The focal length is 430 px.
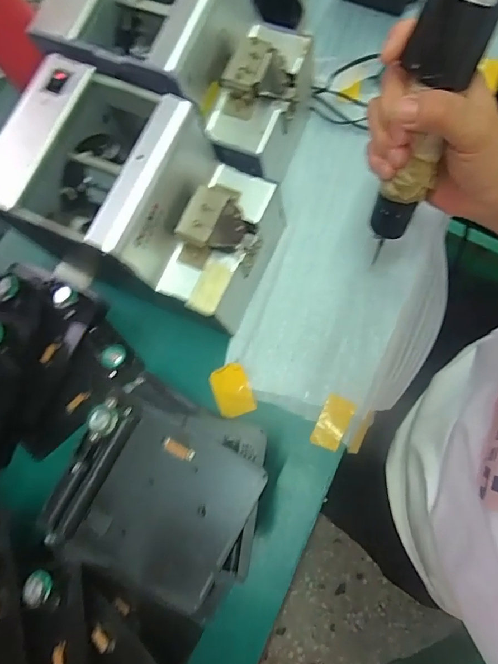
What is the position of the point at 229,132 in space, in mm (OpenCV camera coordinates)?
(-13, -169, 385)

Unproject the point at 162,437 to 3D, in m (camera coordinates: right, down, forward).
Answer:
(-0.061, 0.078, 0.320)

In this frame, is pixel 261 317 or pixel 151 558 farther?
pixel 261 317

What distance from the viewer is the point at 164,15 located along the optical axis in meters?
0.36

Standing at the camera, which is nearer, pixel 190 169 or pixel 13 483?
pixel 190 169

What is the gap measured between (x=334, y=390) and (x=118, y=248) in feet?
0.72

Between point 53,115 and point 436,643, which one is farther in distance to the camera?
point 436,643

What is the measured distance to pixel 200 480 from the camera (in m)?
0.31

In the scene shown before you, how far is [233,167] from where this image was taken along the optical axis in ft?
1.28

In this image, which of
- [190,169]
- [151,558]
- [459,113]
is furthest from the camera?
[190,169]

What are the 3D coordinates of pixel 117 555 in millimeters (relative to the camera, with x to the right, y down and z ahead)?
(-91, 161, 311)

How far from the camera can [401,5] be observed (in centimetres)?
47.2

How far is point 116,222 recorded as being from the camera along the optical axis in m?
0.31

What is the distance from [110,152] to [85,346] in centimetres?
17.6

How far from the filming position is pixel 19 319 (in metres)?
0.41

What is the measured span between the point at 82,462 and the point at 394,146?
30.7 cm

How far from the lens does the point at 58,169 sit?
1.140 feet

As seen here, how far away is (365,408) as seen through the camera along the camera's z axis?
15.39 inches

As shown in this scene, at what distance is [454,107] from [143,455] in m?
0.31

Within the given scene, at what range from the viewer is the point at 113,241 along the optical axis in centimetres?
30.7

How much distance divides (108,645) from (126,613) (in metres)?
0.03

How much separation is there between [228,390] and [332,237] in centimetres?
18.3

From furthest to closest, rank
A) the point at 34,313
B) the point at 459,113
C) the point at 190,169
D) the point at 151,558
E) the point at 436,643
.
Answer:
the point at 436,643, the point at 34,313, the point at 190,169, the point at 151,558, the point at 459,113
